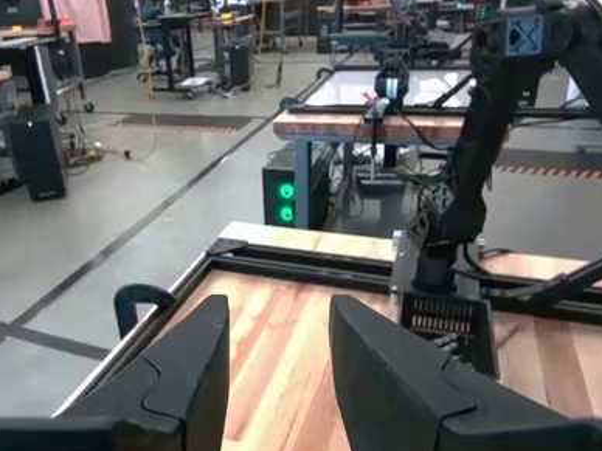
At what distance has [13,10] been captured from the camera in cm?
373.6

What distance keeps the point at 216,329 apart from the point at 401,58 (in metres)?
1.690

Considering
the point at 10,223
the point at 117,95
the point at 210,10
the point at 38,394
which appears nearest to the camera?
the point at 38,394

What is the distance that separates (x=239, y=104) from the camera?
576.6cm

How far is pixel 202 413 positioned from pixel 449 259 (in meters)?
0.734

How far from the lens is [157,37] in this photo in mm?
5856

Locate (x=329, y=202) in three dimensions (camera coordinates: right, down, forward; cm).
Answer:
(14.3, -12.4, 274.5)

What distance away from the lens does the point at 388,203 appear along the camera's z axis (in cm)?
295.6

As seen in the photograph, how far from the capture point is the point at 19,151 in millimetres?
3331

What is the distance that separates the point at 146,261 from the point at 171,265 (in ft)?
0.517

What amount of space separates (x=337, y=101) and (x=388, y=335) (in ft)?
6.572

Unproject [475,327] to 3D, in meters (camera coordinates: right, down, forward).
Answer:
(0.228, 0.136, 0.695)

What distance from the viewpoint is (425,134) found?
1703mm

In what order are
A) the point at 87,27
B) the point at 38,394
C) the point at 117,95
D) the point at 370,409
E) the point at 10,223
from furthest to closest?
the point at 117,95 → the point at 87,27 → the point at 10,223 → the point at 38,394 → the point at 370,409

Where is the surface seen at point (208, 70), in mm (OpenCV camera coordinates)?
(-1175, -1952, 6260)

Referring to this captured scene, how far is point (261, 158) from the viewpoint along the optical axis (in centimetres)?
422.8

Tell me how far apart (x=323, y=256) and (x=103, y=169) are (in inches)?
142.56

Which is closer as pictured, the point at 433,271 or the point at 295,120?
the point at 433,271

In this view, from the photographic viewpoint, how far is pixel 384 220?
2.776 m

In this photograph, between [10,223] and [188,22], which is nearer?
[10,223]

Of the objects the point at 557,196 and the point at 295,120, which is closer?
the point at 295,120

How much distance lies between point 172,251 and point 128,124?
2.988 metres

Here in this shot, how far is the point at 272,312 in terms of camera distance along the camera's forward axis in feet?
2.490
